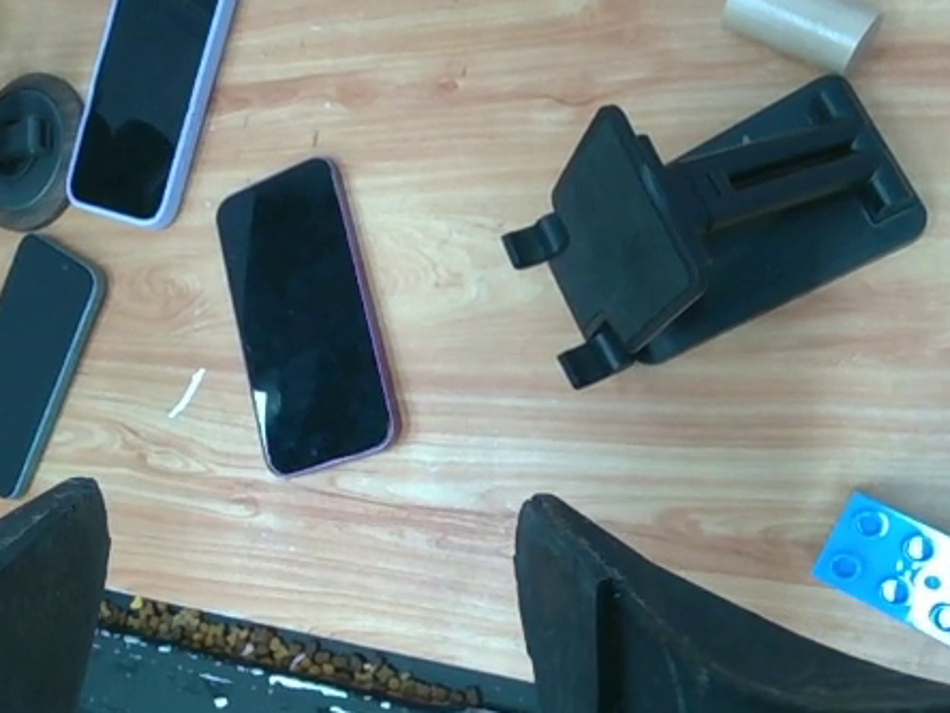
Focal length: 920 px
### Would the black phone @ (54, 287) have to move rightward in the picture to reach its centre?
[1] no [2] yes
2

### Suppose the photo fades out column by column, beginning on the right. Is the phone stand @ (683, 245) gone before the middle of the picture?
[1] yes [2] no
1

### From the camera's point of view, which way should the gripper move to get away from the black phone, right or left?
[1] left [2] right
2

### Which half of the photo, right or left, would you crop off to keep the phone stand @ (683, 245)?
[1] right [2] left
2

